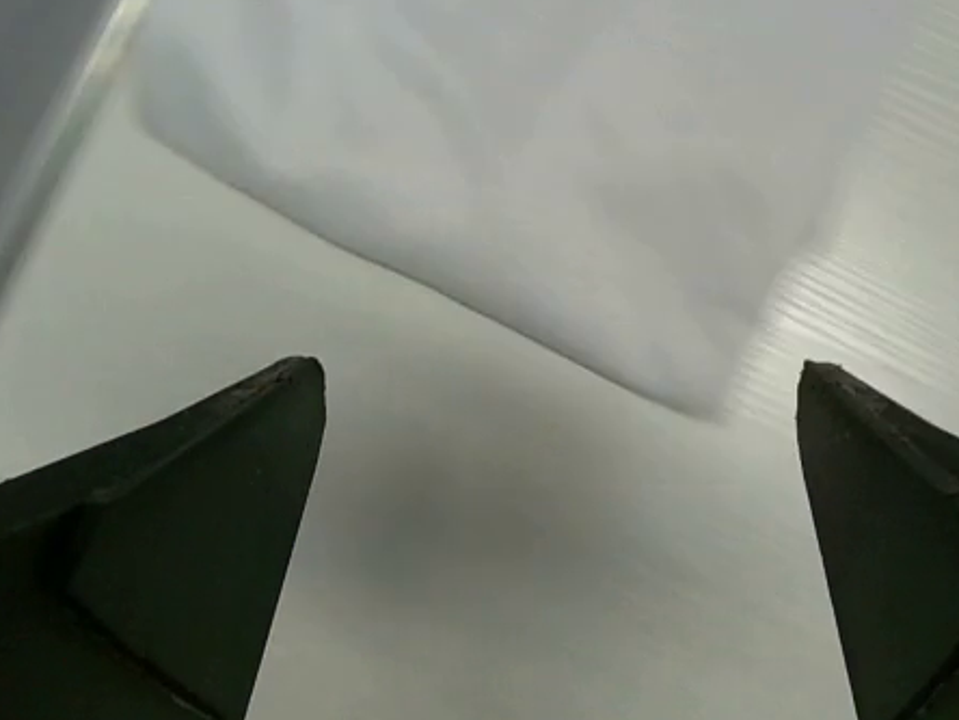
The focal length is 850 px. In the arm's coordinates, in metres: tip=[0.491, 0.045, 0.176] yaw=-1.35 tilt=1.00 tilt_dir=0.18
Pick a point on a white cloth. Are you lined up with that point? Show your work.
White cloth: pixel (538, 27)
Spot straight below the gripper: (544, 379)
Error right in the picture ≈ -0.004 m
Error up in the picture ≈ 0.133 m
Picture right, in the arm's axes = (cos(yaw), sin(yaw)) = (cos(-1.35), sin(-1.35)) = (0.219, -0.976)
Picture up, in the arm's axes = (-sin(yaw), cos(yaw)) = (0.976, 0.219)
Move = error right × picture right + error up × picture up = -0.004 × (0.219, -0.976) + 0.133 × (0.976, 0.219) = (0.129, 0.033) m
Goal = tip + move = (0.491, 0.045) + (0.129, 0.033) = (0.620, 0.078) m
Distance to move = √(0.129² + 0.033²) = 0.133 m
Lined up (within 0.02 m)? 0.133 ≥ 0.02, so no
